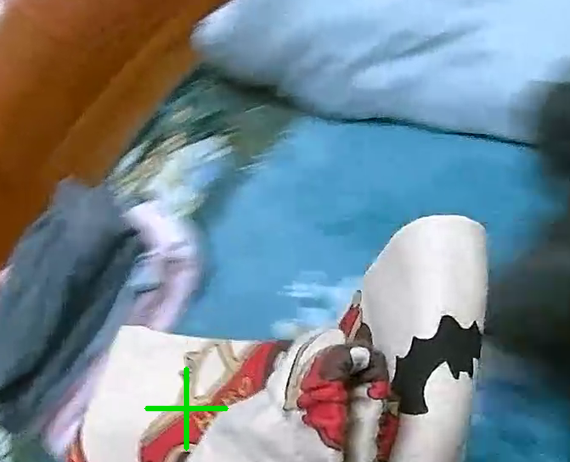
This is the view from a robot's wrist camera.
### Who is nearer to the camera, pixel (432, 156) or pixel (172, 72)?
pixel (432, 156)

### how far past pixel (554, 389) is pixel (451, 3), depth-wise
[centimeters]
19.5

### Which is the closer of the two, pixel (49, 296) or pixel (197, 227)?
pixel (49, 296)

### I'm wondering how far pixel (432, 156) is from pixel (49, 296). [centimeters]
37.7

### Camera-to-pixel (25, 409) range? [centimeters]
48.1

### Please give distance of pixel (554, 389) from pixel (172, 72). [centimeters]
96.0

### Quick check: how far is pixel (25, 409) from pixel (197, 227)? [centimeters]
28.8

